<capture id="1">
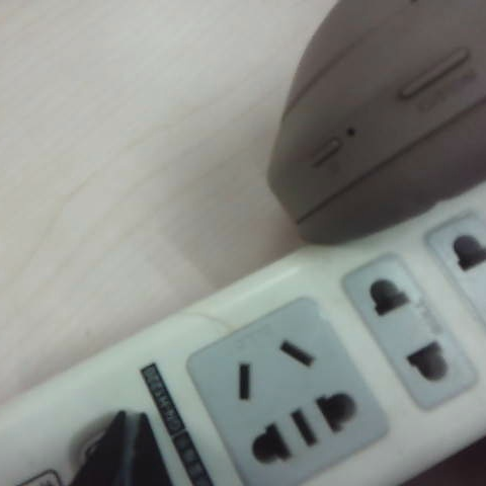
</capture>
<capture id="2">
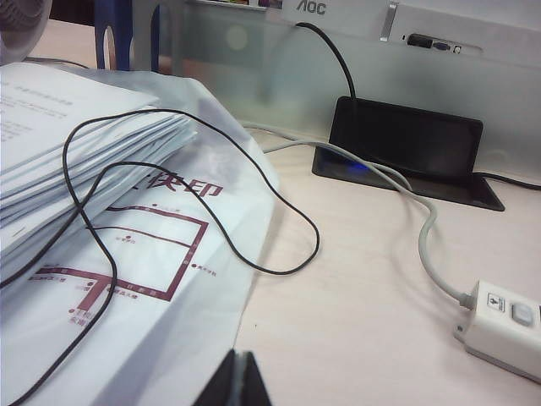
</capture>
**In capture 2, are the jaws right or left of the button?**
left

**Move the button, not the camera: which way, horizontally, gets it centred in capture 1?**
left

